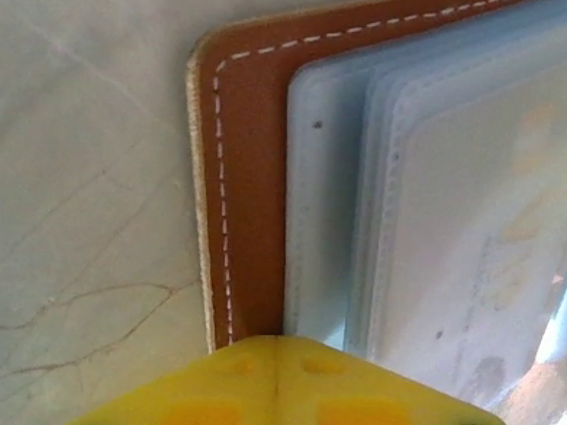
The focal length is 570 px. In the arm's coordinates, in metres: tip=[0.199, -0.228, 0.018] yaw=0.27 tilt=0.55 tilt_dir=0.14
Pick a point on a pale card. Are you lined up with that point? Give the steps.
Pale card: at (512, 222)
Where the gripper would land: (261, 347)
Gap right in the picture ≈ 0.043 m
Gap up in the picture ≈ 0.016 m
Picture right, in the arm's axes = (cos(yaw), sin(yaw)) = (cos(0.27), sin(0.27)) = (0.964, 0.267)
Picture up, in the arm's axes = (-sin(yaw), cos(yaw)) = (-0.267, 0.964)
Move = gap right * picture right + gap up * picture up = 0.043 * (0.964, 0.267) + 0.016 * (-0.267, 0.964) = (0.037, 0.027) m
New position = tip + move = (0.199, -0.228) + (0.037, 0.027) = (0.236, -0.201) m
Length of the move = sqrt(0.037^2 + 0.027^2) = 0.046 m
Lined up (within 0.02 m)? 0.046 >= 0.02, so no
